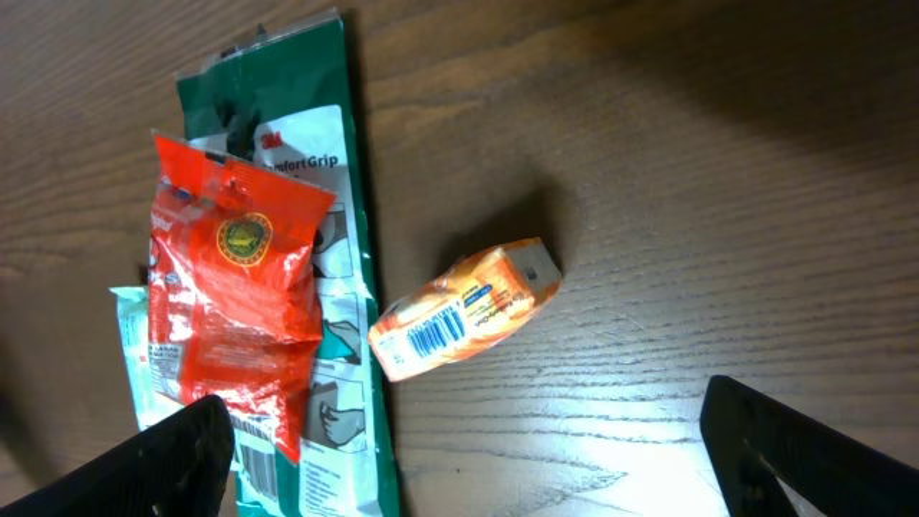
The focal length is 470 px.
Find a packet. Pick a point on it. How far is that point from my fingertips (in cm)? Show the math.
Where the fingertips would meet: pixel (454, 427), depth ≈ 9.5 cm
Packet: pixel (445, 323), depth ≈ 17.8 cm
Ahead = object depth - fingertip depth = 17.8 - 9.5 = 8.3 cm
Right of the fingertips ≈ -0.3 cm
Down from the fingertips ≈ -0.9 cm
Distance = √(ahead² + right² + down²) = √(8.3² + (-0.3)² + (-0.9)²) = 8.4 cm
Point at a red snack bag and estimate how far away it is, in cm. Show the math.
Position in the image: (237, 216)
Edges: (150, 292), (319, 307)
Span in the image = √((319 - 150)² + (307 - 292)²) = 170 px
Actual span ≈ 8.7 cm
Distance from the camera = focal length · actual span / span in the image = 470 · 8.7 / 170 = 24.1 cm
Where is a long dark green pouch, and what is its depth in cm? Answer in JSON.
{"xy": [266, 95], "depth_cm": 25.4}
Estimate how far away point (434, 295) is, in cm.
18.1
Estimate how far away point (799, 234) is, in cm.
17.1
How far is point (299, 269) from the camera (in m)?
0.22
